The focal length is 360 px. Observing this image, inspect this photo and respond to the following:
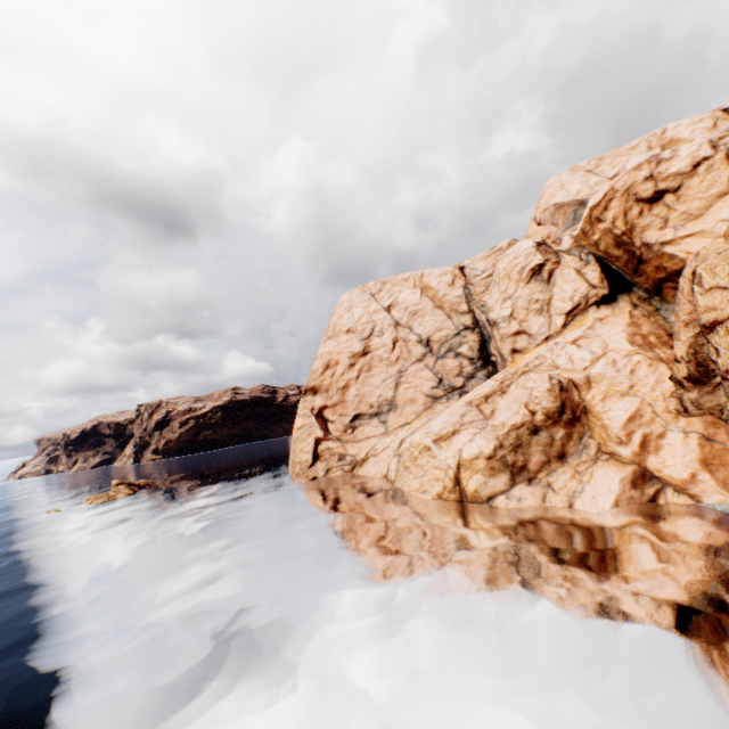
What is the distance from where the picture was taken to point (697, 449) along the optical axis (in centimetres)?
2198

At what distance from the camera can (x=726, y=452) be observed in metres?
21.5

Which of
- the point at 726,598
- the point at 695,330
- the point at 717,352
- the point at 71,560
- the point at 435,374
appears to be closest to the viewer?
the point at 726,598

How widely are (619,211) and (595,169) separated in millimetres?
32157

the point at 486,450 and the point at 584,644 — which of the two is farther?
the point at 486,450

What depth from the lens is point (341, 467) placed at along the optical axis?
43.1 meters

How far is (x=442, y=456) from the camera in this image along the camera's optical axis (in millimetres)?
29203

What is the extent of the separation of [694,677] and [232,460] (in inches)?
2707

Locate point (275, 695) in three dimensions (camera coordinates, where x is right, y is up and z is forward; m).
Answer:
(-2.92, -10.79, 11.89)

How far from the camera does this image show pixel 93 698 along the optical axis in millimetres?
13078

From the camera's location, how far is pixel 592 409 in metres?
26.2

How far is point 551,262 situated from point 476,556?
103 feet

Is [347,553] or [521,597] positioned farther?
[347,553]

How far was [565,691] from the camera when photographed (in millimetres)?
10273

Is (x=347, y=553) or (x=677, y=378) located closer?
(x=347, y=553)

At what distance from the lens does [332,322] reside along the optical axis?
61.4 metres

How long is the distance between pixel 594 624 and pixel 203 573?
20.3 metres

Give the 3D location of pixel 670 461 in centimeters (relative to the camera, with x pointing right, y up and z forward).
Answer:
(1832, -583, 2183)

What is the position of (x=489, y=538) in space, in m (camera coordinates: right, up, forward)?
(6.93, -9.65, 20.25)

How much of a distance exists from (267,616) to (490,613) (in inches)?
380

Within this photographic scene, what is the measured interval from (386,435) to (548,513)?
93.1ft

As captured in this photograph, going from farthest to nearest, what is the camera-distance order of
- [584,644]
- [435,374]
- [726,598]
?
[435,374], [726,598], [584,644]

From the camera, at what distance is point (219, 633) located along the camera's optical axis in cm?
1568
